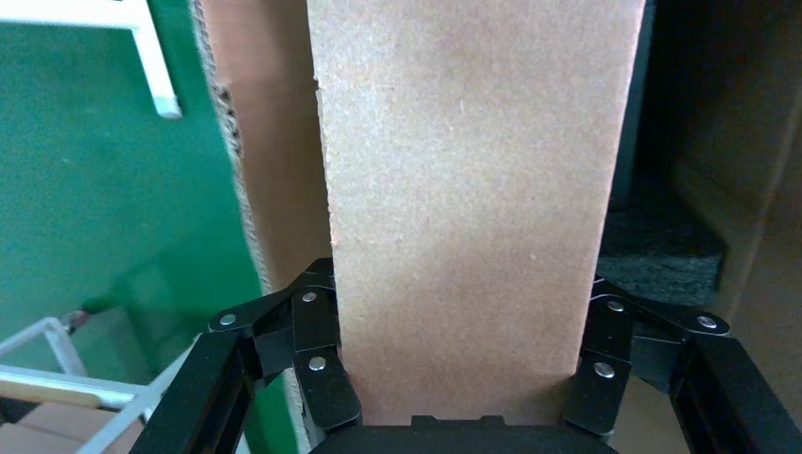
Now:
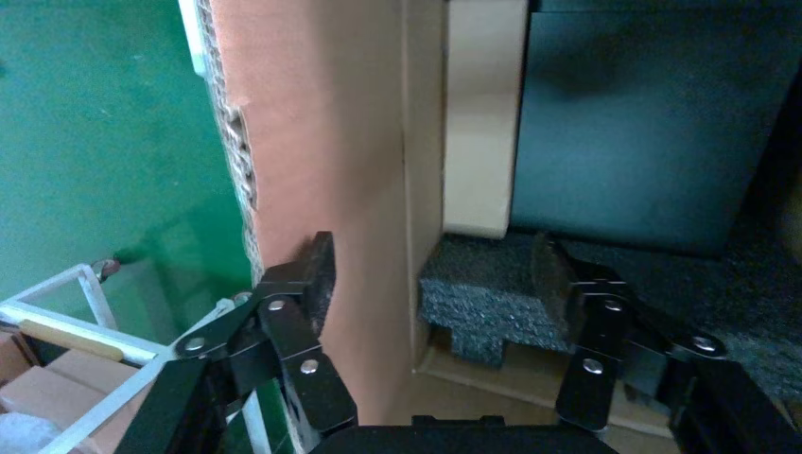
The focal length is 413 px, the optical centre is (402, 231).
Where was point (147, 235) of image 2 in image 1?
[116, 283]
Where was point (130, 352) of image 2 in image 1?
[108, 396]
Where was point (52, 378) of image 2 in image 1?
[26, 433]
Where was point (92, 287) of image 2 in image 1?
[60, 339]
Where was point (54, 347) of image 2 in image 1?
[22, 403]
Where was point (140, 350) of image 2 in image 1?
[118, 393]
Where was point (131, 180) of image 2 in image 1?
[97, 226]
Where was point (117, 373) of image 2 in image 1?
[96, 419]
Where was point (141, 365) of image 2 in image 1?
[120, 408]
